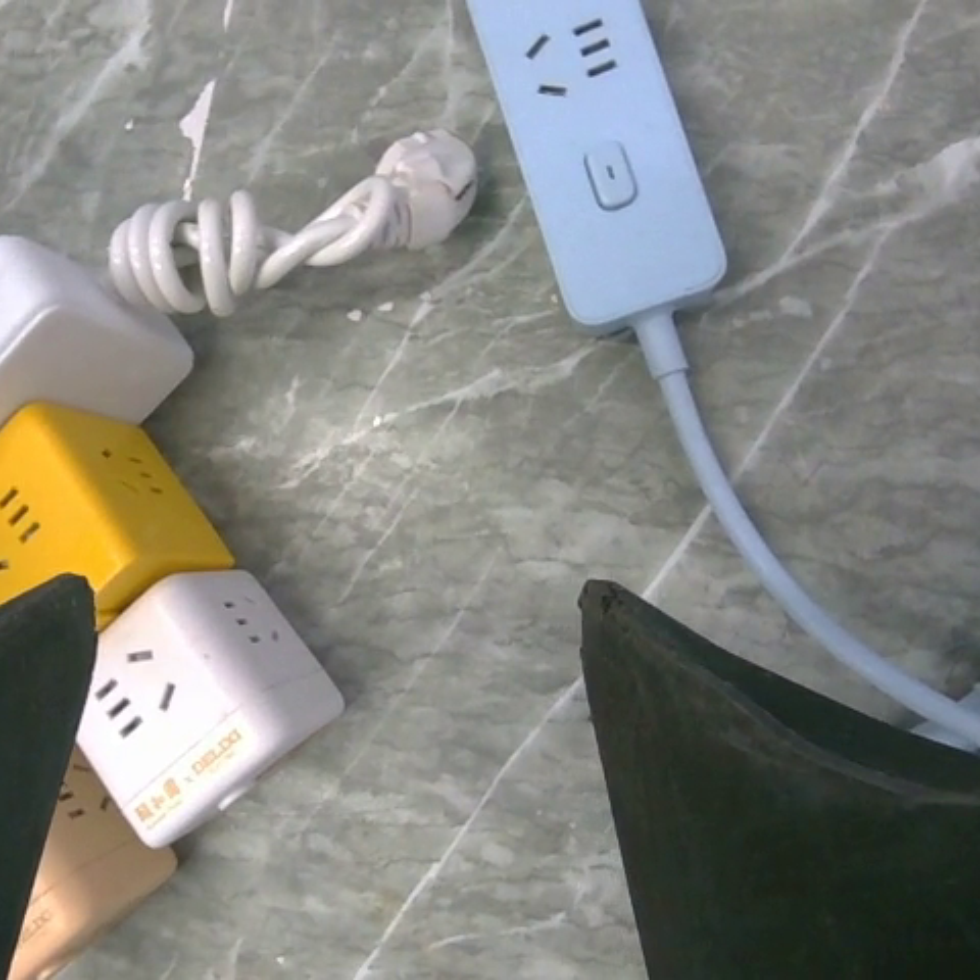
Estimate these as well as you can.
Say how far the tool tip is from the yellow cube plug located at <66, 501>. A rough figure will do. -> Measured at the fingertips, my distance to the yellow cube plug located at <66, 501> is 0.12 meters.
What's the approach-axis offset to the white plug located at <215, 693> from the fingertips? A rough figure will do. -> The fingertips would draw even with the white plug located at <215, 693> after a forward move of 0.03 meters.
